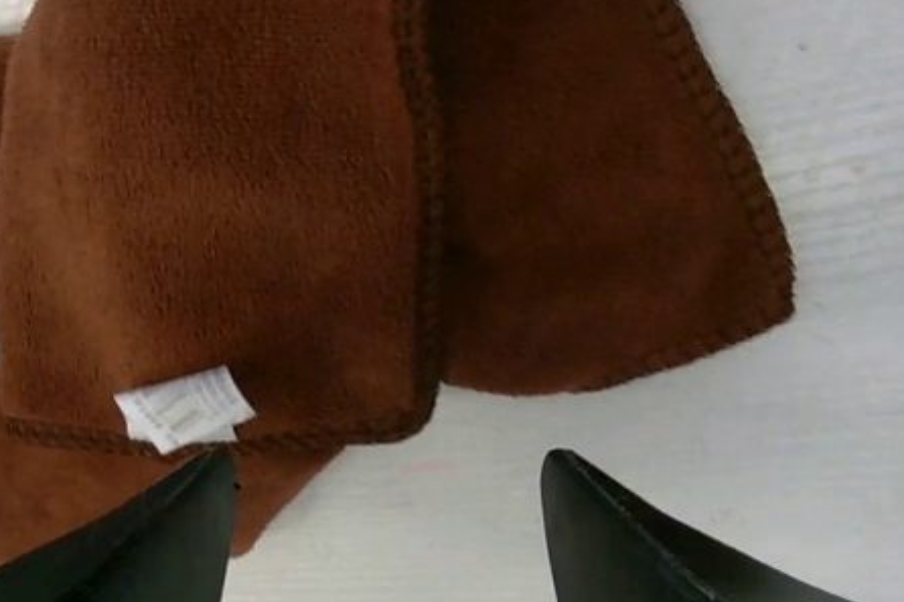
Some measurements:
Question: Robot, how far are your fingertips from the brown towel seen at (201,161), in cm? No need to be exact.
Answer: Approximately 7 centimeters.

